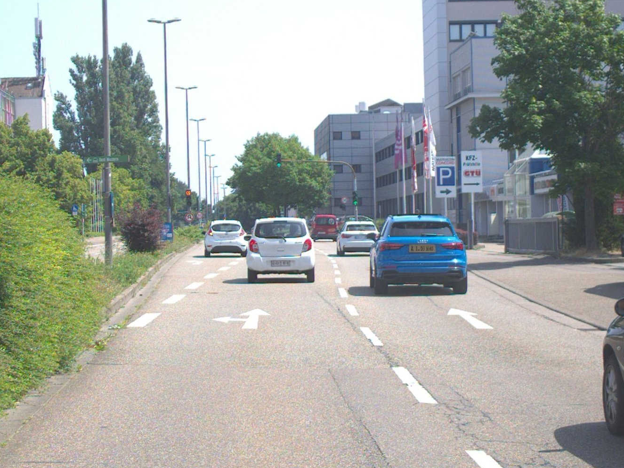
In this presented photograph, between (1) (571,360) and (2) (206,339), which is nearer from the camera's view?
(1) (571,360)

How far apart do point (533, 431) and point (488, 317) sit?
12.6 metres

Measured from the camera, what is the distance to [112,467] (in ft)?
32.1

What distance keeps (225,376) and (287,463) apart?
535cm

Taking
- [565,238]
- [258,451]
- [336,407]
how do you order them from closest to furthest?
[258,451] → [336,407] → [565,238]

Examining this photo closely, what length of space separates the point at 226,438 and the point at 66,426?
4.19ft

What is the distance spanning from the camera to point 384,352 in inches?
720

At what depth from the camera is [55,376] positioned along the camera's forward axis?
14.8 meters

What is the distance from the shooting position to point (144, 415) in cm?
1248

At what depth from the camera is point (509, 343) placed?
19.7m

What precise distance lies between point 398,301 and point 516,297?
2.49m

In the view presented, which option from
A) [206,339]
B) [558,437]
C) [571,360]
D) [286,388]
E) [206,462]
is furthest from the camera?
[206,339]

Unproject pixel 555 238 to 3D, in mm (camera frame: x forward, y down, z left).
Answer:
(54153, 145, -8128)

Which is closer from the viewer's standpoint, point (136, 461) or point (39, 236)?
point (136, 461)

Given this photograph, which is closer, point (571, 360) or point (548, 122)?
point (571, 360)

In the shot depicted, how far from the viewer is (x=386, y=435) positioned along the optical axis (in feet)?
37.5

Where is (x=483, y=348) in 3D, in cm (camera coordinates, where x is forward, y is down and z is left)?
(1891, 133, -200)

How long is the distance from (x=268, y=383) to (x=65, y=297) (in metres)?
2.05

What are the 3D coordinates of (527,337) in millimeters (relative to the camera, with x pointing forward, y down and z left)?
(20482, 1298, -2717)

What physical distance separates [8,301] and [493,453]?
4.00m

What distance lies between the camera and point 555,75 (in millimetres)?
47222

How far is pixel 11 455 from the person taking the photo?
10.3 meters

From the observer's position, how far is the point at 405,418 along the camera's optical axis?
12.4 metres
